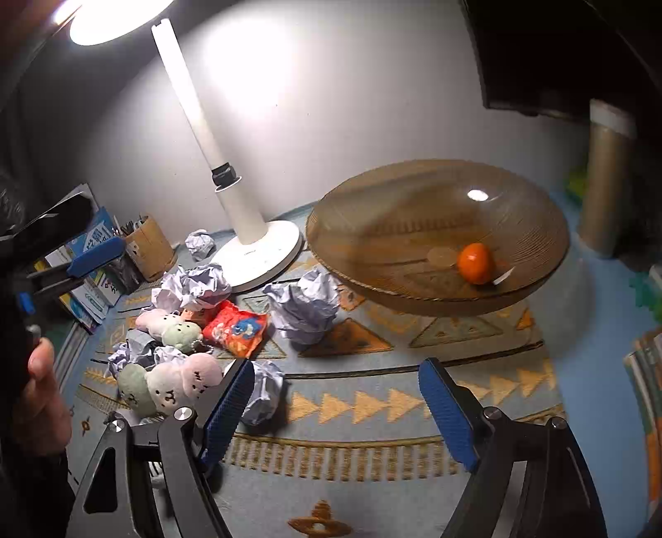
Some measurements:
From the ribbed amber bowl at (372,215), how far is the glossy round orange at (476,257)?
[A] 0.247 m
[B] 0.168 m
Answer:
B
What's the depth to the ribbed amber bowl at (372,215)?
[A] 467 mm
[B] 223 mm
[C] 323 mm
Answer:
C
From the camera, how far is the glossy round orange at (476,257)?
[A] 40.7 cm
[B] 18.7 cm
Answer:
B
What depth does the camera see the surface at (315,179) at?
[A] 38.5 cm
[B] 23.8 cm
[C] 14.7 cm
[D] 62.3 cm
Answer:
A
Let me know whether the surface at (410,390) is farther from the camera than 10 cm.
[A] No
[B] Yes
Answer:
B
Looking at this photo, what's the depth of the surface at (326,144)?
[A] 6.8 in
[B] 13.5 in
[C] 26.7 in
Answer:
B
